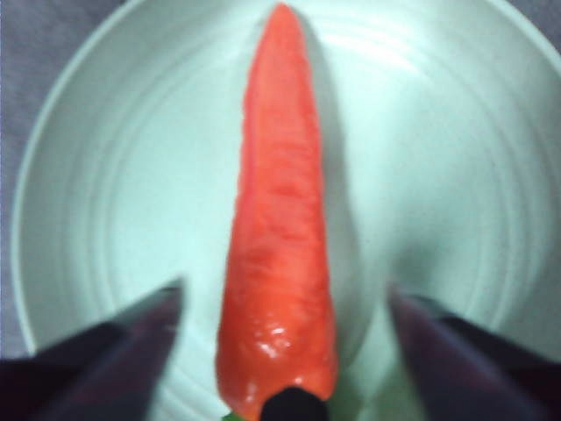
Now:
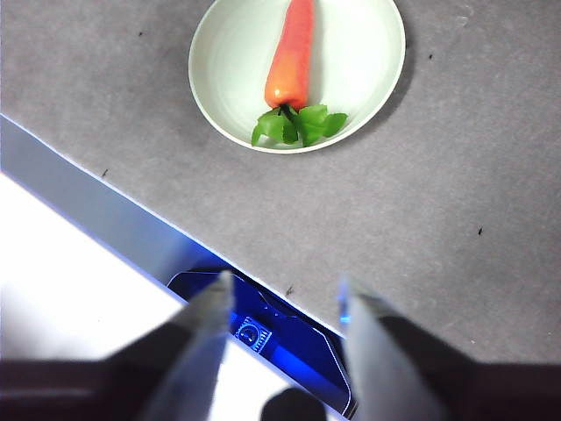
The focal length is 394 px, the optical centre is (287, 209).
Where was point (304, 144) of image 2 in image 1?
out of view
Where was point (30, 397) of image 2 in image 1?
on the gripper
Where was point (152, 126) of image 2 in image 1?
out of view
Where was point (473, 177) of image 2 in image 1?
out of view
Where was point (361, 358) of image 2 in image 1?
on the gripper
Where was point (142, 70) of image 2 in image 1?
out of view
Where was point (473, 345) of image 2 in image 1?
out of view
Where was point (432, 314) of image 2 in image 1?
out of view
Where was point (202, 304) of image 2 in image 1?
on the gripper
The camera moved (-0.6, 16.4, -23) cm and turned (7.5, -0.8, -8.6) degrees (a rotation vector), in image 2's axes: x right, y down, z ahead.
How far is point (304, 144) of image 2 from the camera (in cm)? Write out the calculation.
In image 1: out of view, so can't triangulate
Estimated depth ≈ 34.3 cm
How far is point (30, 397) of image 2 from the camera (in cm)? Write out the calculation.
In image 1: it moves with the camera, so can't triangulate
Estimated depth ≈ 5.2 cm
